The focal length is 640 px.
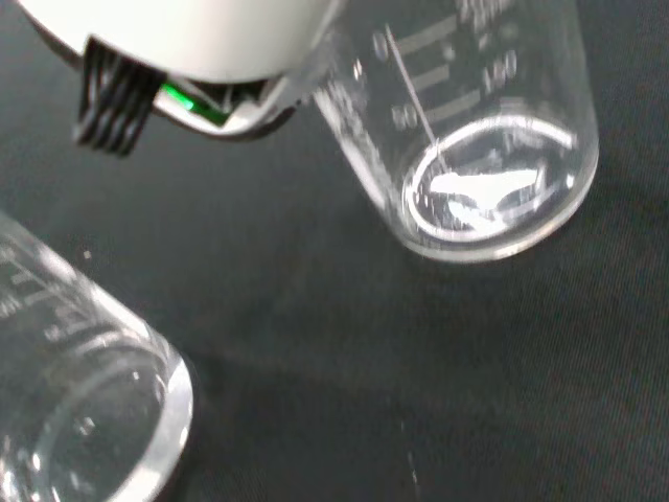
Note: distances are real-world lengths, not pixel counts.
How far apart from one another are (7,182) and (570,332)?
28.4cm

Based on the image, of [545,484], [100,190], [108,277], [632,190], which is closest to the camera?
[545,484]

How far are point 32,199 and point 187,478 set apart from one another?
186mm

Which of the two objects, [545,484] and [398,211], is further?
[398,211]

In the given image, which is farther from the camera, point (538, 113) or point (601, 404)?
point (538, 113)

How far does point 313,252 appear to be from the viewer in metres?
0.205

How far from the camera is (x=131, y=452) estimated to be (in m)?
0.184

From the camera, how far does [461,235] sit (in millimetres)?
183

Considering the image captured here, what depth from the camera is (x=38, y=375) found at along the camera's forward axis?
21.5 cm

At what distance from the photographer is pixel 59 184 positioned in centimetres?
30.1

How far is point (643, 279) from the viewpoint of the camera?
0.503 ft

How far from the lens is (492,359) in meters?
0.157

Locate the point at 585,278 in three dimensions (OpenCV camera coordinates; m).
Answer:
(0.062, 0.007, 0.160)

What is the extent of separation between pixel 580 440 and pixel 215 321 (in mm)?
114

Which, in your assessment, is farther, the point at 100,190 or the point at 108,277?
the point at 100,190

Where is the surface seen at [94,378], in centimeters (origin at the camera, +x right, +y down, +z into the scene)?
(-7.8, 4.1, 20.7)

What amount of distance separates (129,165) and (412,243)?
0.154m

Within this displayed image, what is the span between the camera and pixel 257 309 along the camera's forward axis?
200mm

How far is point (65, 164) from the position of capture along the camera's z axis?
0.310m

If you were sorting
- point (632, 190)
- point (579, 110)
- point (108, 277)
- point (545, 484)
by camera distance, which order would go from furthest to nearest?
point (108, 277)
point (579, 110)
point (632, 190)
point (545, 484)

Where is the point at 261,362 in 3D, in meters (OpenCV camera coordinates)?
(-0.022, 0.032, 0.187)

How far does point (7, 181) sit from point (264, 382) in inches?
8.51
